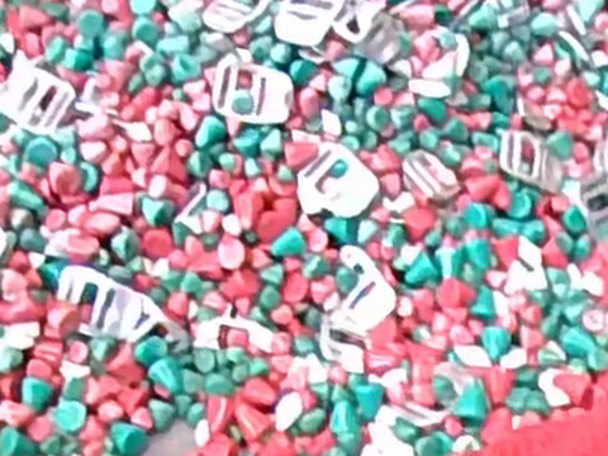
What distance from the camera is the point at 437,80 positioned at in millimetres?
570

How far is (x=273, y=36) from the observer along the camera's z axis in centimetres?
55.1

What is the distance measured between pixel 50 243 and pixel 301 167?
0.408ft

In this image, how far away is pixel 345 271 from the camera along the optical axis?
1.768ft

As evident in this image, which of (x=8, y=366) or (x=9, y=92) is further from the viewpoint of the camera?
(x=9, y=92)

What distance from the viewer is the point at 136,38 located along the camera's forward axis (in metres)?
0.558

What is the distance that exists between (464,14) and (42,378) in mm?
283

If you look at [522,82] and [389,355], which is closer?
[389,355]

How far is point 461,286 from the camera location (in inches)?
20.82

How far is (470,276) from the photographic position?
535mm

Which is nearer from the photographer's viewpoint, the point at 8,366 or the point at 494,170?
the point at 8,366

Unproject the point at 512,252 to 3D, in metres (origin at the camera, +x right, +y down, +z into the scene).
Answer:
(0.103, 0.012, 0.547)

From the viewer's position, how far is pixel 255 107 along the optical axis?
1.765 feet

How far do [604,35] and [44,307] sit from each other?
1.127 ft

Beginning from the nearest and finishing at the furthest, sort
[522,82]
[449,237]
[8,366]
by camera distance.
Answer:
[8,366] → [449,237] → [522,82]

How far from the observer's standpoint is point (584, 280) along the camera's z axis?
1.767 ft

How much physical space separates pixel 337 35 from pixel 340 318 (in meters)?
0.140

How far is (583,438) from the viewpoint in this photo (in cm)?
32.4

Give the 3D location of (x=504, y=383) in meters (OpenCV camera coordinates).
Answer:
(0.090, 0.070, 0.499)

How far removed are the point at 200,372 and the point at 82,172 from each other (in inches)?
4.30

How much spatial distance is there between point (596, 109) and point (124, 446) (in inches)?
12.50

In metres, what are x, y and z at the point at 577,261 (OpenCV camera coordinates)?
(0.140, 0.017, 0.567)

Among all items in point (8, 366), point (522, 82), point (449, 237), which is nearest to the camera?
point (8, 366)
